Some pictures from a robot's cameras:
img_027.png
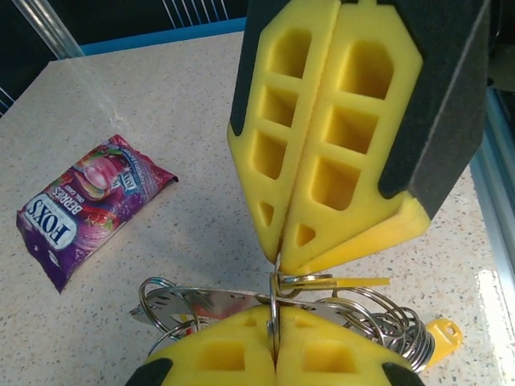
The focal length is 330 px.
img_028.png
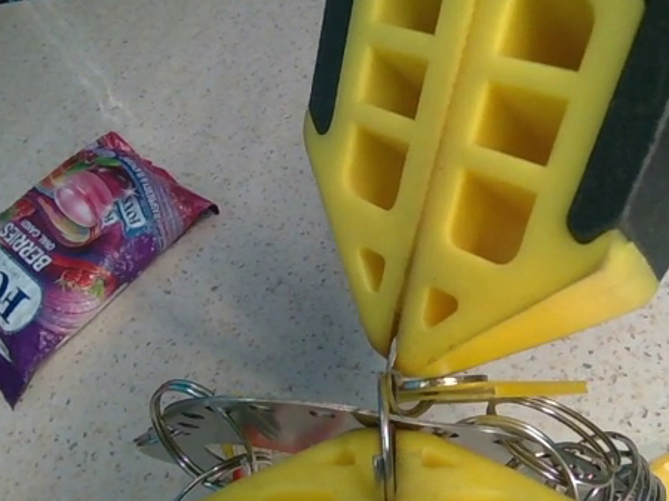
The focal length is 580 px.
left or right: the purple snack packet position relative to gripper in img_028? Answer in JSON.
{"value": "left"}

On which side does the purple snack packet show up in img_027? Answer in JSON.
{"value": "left"}

